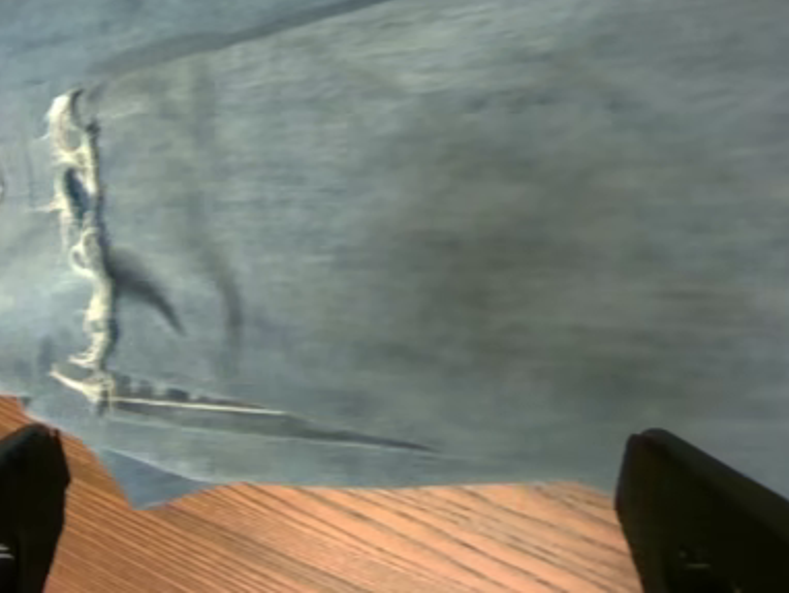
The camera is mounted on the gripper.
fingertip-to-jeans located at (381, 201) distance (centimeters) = 16.2
